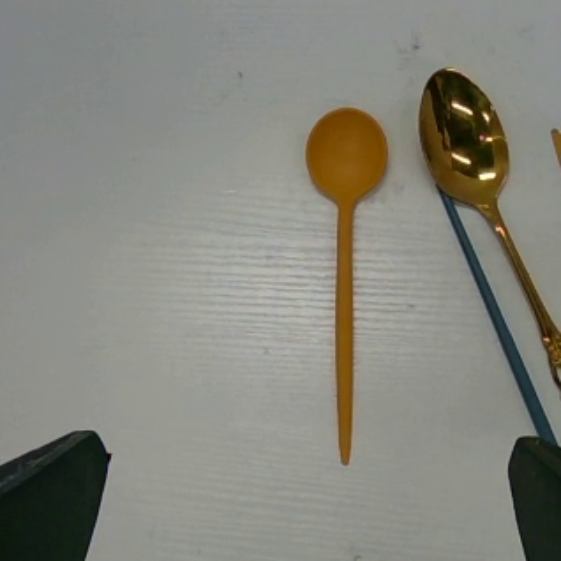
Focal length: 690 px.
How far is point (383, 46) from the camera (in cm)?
36.8
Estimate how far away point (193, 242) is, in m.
0.36
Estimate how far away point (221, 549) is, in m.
0.33
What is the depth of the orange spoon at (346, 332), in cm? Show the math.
Actual size ~ 17.6 cm
Opposite edges: (346, 108), (346, 463)
Size in the image = 463 - 108 = 355 px
Depth = focal length * actual size / size in the image = 690 * 17.6 / 355 = 34.2 cm
